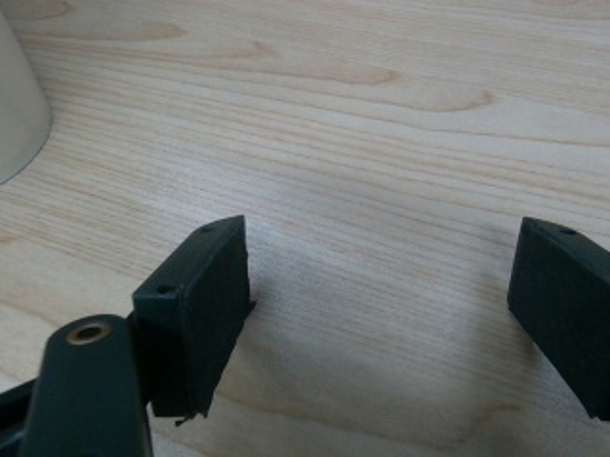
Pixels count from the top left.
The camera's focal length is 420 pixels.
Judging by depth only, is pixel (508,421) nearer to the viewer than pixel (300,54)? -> yes
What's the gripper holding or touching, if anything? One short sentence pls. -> The gripper isn't holding anything.
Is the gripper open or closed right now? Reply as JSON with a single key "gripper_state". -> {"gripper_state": "open"}
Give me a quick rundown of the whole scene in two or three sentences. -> The view looks down at a light wood-grain surface, with two dark gripper fingers coming in from the lower left and the right. A plain off-white object with a rounded bottom edge is partly visible in the upper left corner. The rest of the surface in view is clear.
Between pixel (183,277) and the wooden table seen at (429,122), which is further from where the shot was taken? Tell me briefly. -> The wooden table seen at (429,122) sits farther back.
